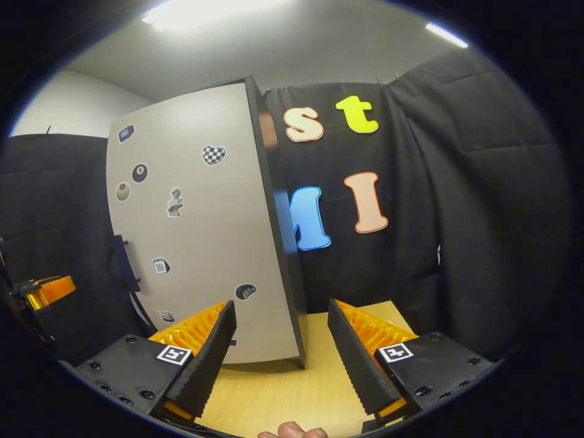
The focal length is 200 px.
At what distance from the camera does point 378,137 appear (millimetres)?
856 mm
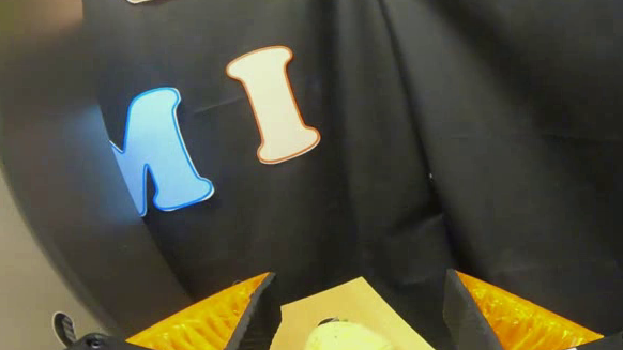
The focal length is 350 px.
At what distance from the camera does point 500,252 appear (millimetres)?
771 mm
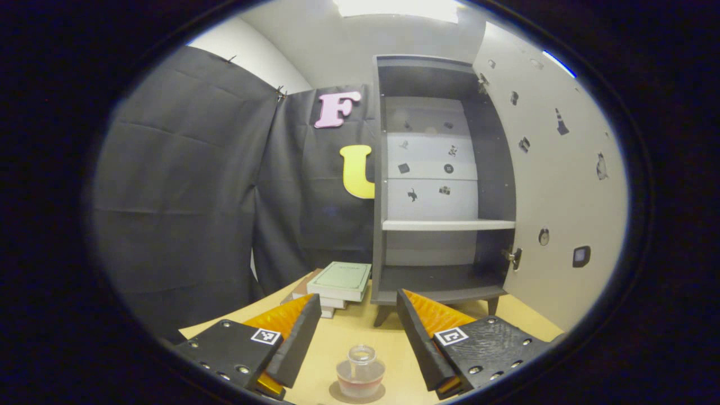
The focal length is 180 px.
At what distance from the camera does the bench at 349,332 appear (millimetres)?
378 mm
